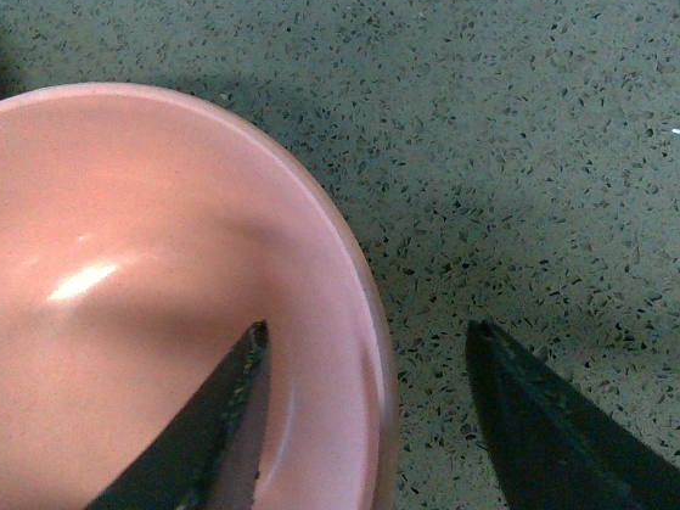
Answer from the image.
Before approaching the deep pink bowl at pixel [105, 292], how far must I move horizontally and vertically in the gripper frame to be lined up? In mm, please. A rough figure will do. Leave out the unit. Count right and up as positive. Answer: -74, -27
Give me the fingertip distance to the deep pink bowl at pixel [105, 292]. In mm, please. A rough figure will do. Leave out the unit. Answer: 92
